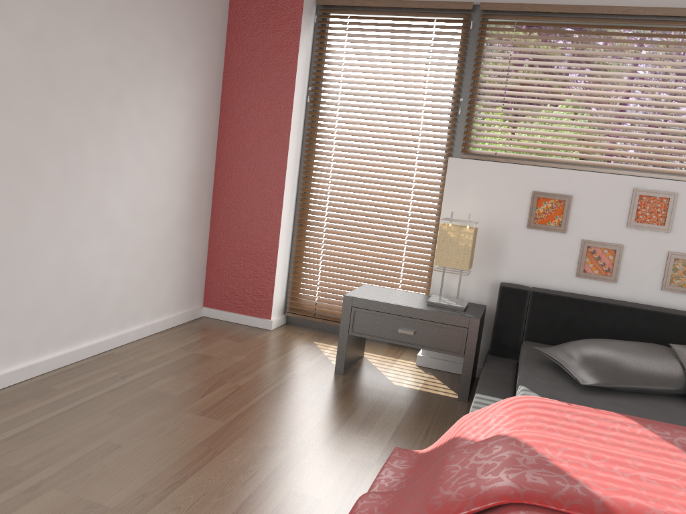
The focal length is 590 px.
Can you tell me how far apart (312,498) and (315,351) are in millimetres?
1576

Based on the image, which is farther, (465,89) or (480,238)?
(465,89)

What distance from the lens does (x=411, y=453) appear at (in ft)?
7.45

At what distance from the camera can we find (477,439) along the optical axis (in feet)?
6.25

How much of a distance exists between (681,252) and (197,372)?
8.15 feet

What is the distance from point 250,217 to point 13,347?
1.64 metres

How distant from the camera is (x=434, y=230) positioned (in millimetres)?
3620

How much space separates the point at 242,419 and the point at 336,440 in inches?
15.8

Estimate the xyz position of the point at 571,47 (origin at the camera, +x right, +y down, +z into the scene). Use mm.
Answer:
(1291, -1181, 3352)

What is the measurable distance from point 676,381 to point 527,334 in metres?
0.79

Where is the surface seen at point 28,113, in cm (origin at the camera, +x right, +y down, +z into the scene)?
(-127, -58, 240)

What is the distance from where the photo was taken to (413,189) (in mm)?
3700

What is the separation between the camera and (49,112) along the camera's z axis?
8.19 feet

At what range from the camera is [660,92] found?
3.24 meters

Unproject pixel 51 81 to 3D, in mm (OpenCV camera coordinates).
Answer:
(-1217, -732, 2484)

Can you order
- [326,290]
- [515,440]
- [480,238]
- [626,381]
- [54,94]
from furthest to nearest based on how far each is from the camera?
[326,290] → [480,238] → [54,94] → [626,381] → [515,440]

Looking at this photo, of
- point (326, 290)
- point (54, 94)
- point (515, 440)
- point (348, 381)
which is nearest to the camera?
point (515, 440)

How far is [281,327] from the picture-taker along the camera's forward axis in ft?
12.8

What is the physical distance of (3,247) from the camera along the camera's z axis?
93.8 inches

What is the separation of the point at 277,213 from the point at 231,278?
1.76 feet

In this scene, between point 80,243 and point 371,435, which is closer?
point 371,435

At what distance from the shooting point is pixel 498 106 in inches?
135
